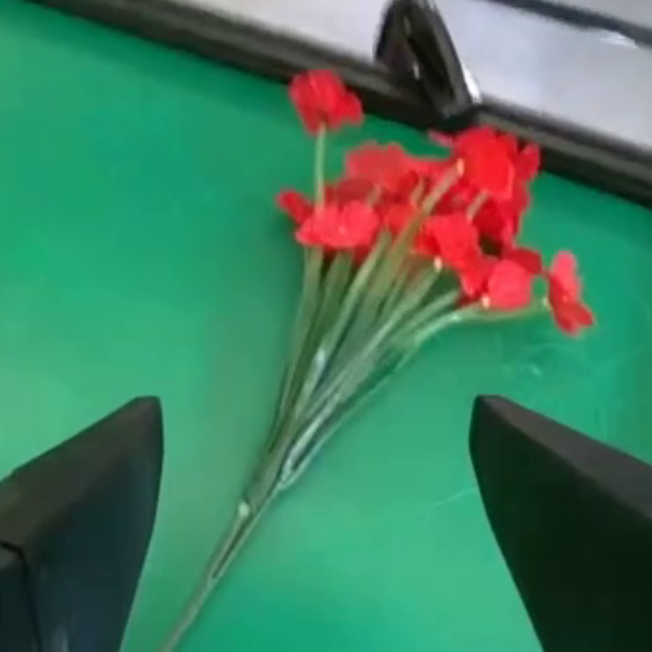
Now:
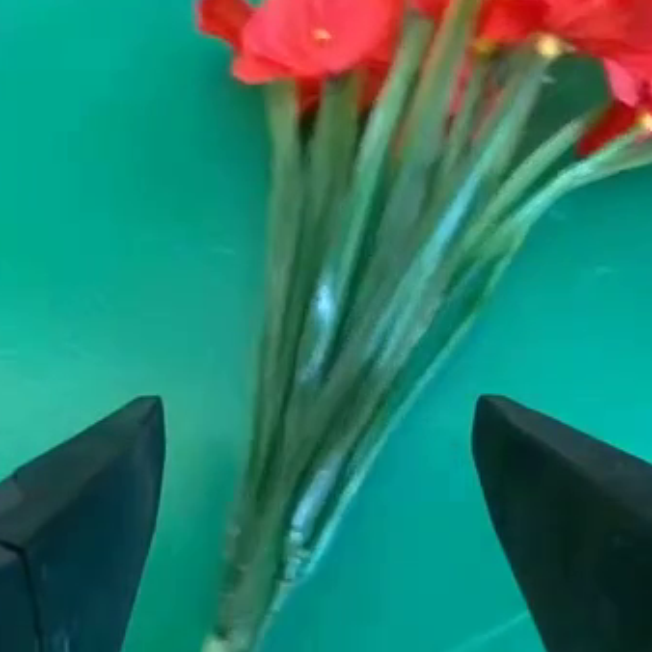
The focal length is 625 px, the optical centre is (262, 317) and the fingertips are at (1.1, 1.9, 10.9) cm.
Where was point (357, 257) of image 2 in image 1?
[339, 337]
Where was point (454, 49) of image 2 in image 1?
[401, 250]
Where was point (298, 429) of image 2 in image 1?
[300, 410]
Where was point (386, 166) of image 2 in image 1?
[360, 297]
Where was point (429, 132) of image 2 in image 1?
[384, 285]
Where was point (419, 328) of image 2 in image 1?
[361, 377]
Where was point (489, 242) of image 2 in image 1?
[403, 342]
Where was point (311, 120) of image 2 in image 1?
[328, 267]
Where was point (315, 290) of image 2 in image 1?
[317, 348]
